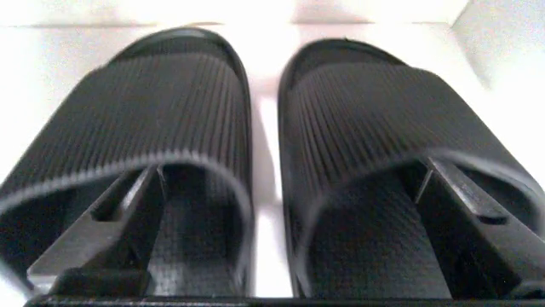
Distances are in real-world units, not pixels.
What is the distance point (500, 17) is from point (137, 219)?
0.780ft

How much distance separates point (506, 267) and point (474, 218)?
0.015m

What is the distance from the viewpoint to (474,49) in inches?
7.81

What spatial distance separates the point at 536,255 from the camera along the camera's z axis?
0.217 ft

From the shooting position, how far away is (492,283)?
0.223ft

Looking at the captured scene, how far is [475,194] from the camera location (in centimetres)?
8.3

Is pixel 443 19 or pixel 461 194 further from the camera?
pixel 443 19

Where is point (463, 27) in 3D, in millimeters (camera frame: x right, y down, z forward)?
(145, -94, 206)

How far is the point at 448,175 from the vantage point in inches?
3.53

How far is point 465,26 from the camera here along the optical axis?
0.204 meters

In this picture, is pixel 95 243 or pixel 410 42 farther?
pixel 410 42

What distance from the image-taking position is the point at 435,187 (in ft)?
0.304

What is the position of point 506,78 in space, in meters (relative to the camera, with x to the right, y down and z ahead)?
(0.153, -0.048, 0.178)

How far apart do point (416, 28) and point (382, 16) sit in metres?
0.029

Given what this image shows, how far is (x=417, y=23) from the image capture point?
217mm

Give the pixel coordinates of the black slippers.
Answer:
[146, 111]

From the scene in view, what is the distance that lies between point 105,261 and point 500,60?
0.786ft
